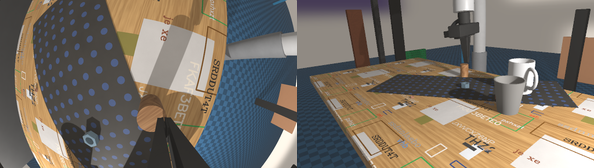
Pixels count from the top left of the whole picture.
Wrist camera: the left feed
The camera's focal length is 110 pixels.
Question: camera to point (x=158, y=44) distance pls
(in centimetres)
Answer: 14.1 cm or so.

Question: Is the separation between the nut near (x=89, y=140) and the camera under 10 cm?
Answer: no

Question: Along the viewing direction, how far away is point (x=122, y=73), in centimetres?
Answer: About 14.5 cm from the camera.

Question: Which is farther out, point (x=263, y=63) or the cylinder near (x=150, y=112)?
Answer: Point (x=263, y=63) lies farther out.

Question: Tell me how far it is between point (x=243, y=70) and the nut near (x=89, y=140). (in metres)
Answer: Estimated: 1.265 m.

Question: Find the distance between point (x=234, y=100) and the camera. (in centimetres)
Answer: That's 81.7 cm.

